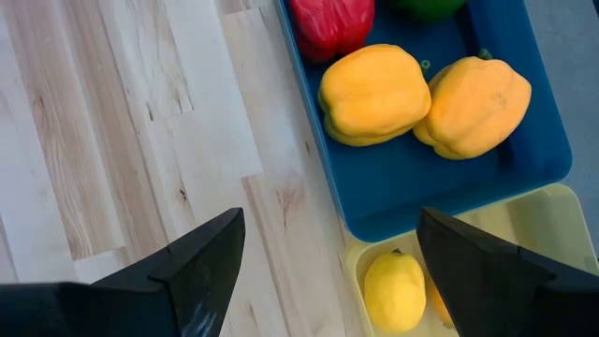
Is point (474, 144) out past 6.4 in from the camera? Yes.
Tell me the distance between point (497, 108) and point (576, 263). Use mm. 147 mm.
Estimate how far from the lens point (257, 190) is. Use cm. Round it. 27 cm.
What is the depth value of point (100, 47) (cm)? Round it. 26 cm.
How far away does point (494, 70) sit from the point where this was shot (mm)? 223 mm.
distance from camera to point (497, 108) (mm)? 222 mm.
